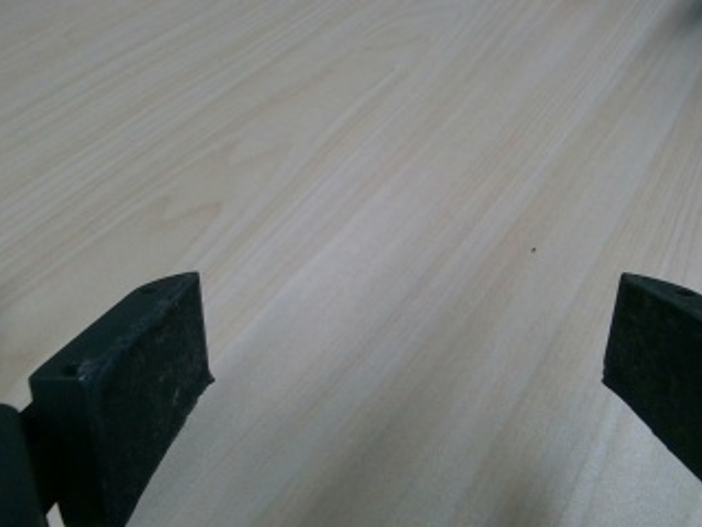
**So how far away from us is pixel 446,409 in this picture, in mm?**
134 millimetres, roughly.

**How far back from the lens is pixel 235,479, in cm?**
Roughly 13 centimetres.

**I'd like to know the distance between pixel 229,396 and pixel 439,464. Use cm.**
I get 6 centimetres.

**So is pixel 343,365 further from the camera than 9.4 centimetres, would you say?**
yep

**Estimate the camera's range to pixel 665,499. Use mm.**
115 millimetres from the camera.

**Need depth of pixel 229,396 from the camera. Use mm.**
It's about 143 millimetres away.

